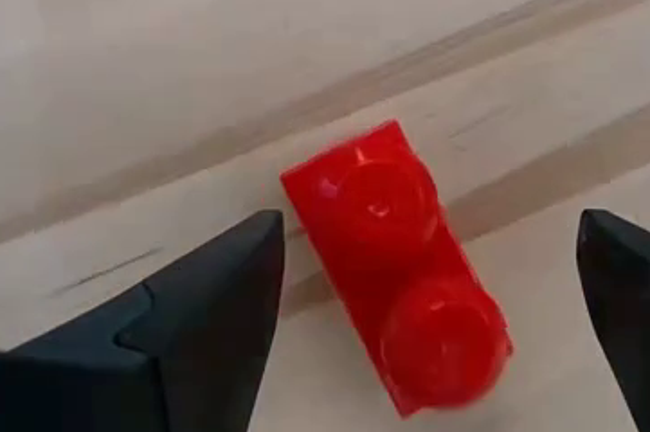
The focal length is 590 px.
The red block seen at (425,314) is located 1.8 cm from the end effector's fingertips.
